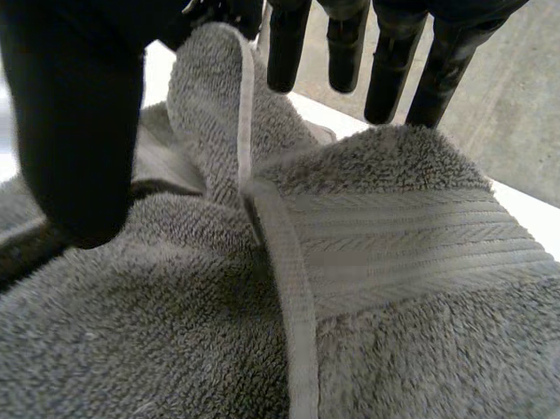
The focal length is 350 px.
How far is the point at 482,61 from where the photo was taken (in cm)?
57.9

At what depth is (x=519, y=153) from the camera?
56.8cm

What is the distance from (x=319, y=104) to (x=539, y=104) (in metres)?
0.412

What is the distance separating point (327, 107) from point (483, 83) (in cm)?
31.0

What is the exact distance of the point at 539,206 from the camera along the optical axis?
527 millimetres

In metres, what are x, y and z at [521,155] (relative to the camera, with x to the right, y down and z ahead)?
(0.394, -0.088, 0.567)

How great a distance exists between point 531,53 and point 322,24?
0.411 m

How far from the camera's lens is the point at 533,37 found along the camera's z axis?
20.84 inches

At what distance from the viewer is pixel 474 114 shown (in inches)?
23.68

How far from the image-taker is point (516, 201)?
1.717 feet

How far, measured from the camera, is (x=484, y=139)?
599 millimetres

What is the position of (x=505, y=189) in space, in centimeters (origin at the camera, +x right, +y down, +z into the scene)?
(36.7, -3.3, 56.7)

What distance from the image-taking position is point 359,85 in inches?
28.86

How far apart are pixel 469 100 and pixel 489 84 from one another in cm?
3.7

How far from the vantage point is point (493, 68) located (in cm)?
57.1

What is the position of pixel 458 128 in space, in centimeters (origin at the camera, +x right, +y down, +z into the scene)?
(31.9, -14.6, 62.2)

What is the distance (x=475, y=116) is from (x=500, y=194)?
0.153m
